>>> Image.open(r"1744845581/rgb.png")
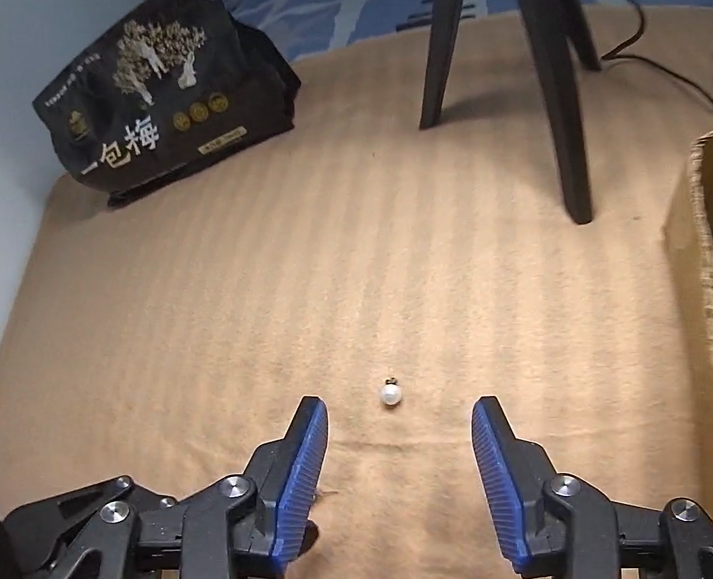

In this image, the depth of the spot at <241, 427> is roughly 20 cm.
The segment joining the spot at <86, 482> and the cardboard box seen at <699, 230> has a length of 37 cm.
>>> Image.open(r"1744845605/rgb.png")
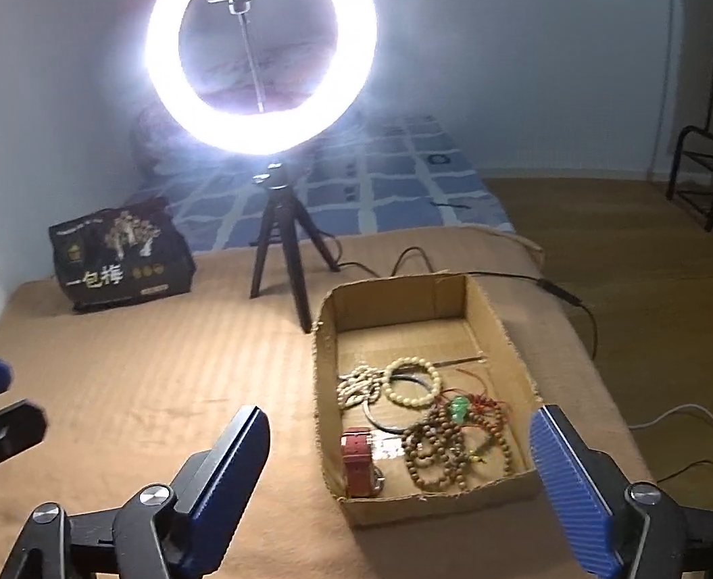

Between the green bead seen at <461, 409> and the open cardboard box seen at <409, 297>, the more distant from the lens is the open cardboard box.
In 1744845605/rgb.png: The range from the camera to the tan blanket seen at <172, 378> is 46 cm.
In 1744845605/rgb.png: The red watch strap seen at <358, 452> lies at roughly 28 cm from the camera.
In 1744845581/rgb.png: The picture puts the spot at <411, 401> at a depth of 17 cm.
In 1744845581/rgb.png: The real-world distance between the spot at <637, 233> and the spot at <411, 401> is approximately 13 cm.
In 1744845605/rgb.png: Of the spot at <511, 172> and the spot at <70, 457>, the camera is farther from the spot at <511, 172>.
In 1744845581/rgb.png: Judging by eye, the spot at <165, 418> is 22 cm from the camera.
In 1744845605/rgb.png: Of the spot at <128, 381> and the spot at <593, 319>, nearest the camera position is the spot at <128, 381>.
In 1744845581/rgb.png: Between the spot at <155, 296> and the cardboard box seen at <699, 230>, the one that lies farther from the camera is the spot at <155, 296>.
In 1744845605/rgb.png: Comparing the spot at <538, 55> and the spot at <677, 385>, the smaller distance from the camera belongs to the spot at <677, 385>.
